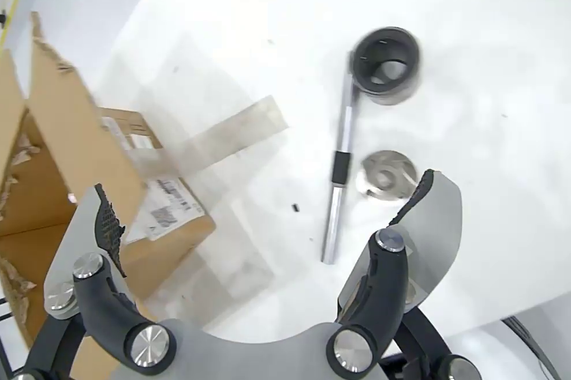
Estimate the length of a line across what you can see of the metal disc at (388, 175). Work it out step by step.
True span ≈ 4.8 cm
Edge pixels: (380, 199), (396, 152)
Span in pixels = √((396 - 380)² + (199 - 152)²) = 50 px
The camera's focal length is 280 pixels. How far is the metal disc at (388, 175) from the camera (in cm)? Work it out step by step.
Distance = focal length · true span / span in pixels = 280 · 4.8 / 50 = 26.9 cm
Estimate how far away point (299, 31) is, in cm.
31.5
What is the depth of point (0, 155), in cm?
39.3
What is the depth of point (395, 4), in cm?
25.9
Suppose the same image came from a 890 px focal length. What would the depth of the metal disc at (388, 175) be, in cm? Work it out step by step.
Distance = focal length · true span / span in pixels = 890 · 4.8 / 50 = 85.4 cm
